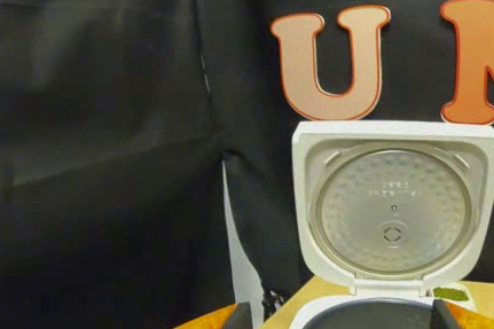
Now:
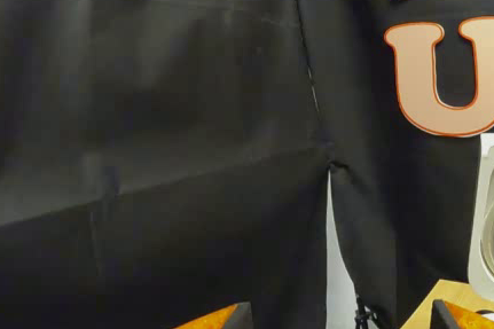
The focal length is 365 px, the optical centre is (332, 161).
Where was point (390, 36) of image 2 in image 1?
[276, 27]
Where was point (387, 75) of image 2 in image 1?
[274, 64]
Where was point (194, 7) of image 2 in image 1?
[86, 9]
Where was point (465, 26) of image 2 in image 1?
[343, 16]
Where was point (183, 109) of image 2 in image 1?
[72, 106]
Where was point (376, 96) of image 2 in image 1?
[267, 85]
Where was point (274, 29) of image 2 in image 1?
[167, 24]
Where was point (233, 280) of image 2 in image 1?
[130, 262]
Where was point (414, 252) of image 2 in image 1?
hidden
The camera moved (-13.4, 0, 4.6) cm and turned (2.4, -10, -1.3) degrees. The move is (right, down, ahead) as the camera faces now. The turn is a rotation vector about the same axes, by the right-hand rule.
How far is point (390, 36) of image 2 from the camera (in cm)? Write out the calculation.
Match in image 1: (276, 27)
Lens distortion: too large to triangulate
Depth ≈ 90.6 cm
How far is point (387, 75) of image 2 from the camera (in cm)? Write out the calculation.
Match in image 1: (274, 64)
Lens distortion: too large to triangulate
Depth ≈ 95.1 cm
